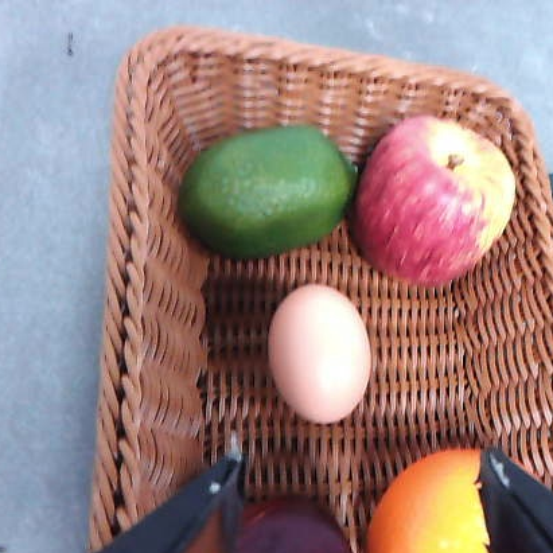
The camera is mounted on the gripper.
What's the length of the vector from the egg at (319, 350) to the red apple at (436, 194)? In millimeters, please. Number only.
82
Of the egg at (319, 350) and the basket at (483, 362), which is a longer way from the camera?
basket
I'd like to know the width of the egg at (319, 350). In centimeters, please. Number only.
4.2
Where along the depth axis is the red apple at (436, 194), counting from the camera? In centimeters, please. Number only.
25.7
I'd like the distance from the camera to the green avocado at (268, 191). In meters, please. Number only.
0.253
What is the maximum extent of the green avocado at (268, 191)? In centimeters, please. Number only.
7.9
